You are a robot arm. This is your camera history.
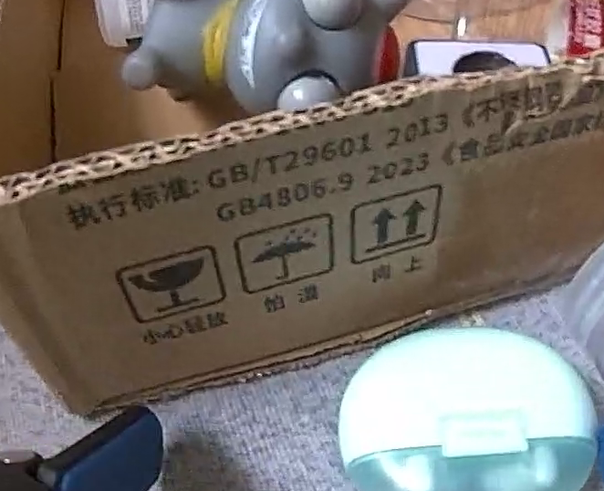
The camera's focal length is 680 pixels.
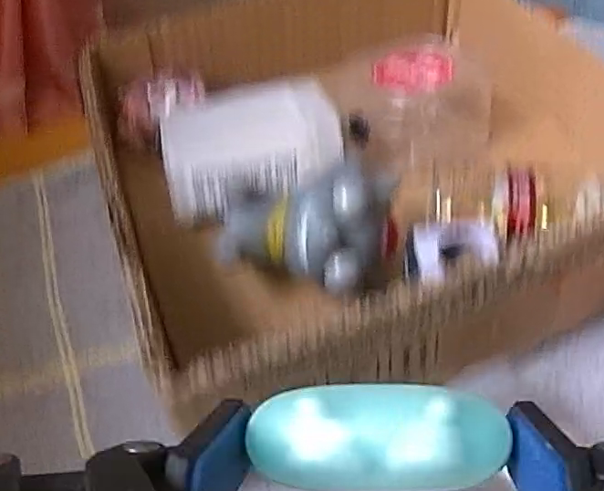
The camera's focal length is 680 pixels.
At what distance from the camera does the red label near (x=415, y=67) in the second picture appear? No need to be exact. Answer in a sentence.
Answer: Seen from the camera, the red label near (x=415, y=67) in the second picture lies at a depth of 348 millimetres.
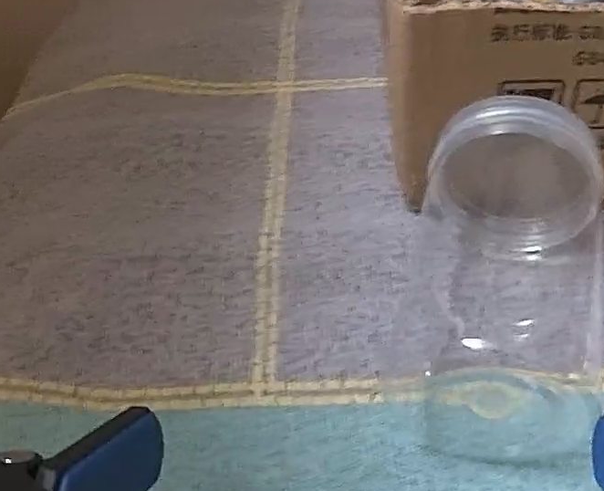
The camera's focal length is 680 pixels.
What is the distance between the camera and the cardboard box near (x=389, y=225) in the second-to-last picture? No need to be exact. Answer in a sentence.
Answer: From where the picture was taken, the cardboard box near (x=389, y=225) in the second-to-last picture is about 285 millimetres away.
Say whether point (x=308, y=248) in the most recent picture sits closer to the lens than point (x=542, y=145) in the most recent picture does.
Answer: Nope
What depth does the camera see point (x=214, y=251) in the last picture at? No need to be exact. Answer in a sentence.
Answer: The distance between the lens and point (x=214, y=251) in the last picture is 222 millimetres.
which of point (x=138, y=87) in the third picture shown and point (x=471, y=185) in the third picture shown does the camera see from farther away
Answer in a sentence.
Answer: In terms of distance to the camera, between point (x=138, y=87) in the third picture shown and point (x=471, y=185) in the third picture shown the larger belongs to point (x=138, y=87) in the third picture shown.
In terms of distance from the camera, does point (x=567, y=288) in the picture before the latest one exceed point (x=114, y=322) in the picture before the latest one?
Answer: Nope
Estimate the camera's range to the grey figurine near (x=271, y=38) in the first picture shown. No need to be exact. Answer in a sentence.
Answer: Looking through the camera, the grey figurine near (x=271, y=38) in the first picture shown is about 168 millimetres away.
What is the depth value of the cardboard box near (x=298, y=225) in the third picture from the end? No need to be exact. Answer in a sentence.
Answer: The cardboard box near (x=298, y=225) in the third picture from the end sits 134 millimetres from the camera.
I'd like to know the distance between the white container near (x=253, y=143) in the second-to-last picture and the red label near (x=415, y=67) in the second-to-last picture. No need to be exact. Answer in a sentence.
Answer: A straight line from the white container near (x=253, y=143) in the second-to-last picture to the red label near (x=415, y=67) in the second-to-last picture would be 102 millimetres long.
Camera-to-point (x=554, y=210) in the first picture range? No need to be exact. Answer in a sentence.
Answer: Seen from the camera, point (x=554, y=210) in the first picture lies at a depth of 155 millimetres.
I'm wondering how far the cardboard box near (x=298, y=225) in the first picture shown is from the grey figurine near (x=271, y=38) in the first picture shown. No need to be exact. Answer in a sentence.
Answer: The distance separating the grey figurine near (x=271, y=38) in the first picture shown and the cardboard box near (x=298, y=225) in the first picture shown is roughly 60 millimetres.
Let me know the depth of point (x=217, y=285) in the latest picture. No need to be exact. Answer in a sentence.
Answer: The z-distance from the camera to point (x=217, y=285) in the latest picture is 213 millimetres.
